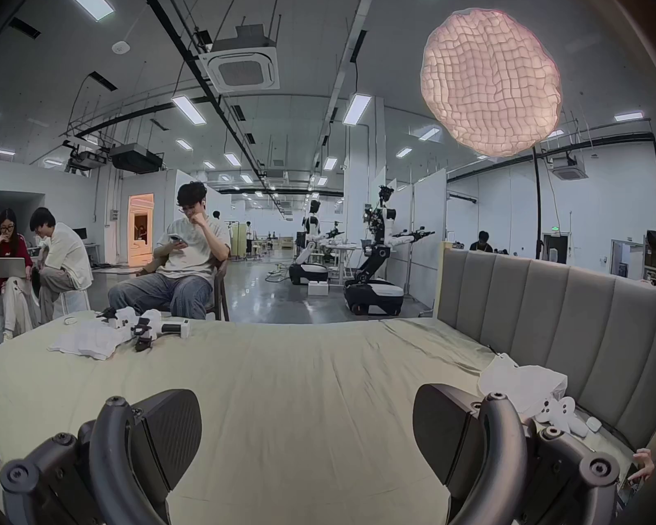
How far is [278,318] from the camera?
8.073 ft

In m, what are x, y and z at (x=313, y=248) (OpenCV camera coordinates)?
(-0.260, -0.249, 4.244)

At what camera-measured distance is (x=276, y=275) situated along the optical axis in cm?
474.9

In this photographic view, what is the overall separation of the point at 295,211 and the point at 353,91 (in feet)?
13.338

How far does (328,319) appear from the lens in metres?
2.445

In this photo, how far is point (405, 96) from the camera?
5079mm

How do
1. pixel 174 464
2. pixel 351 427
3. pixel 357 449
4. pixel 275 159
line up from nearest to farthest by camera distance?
1. pixel 174 464
2. pixel 357 449
3. pixel 351 427
4. pixel 275 159

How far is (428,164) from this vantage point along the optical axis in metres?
7.228

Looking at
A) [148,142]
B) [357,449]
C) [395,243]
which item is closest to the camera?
[357,449]

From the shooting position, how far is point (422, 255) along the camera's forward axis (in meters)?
3.133

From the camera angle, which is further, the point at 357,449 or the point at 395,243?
the point at 395,243

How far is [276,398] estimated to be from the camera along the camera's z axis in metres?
0.469

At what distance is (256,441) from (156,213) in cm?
762.0

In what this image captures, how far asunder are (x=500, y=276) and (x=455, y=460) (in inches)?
33.71

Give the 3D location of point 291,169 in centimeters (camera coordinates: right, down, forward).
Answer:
(-119.9, -317.5, 751.5)

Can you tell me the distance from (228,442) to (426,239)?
313.7 centimetres

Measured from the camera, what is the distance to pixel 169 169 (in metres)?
5.757

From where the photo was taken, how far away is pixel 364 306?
260.6 centimetres

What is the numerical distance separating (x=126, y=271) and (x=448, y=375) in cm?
674.0

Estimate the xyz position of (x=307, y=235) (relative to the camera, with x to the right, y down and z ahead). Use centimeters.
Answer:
(-35.4, -48.4, 412.3)

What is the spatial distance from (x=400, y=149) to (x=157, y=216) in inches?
308.53

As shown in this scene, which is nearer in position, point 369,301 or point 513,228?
point 369,301

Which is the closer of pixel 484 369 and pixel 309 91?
pixel 484 369
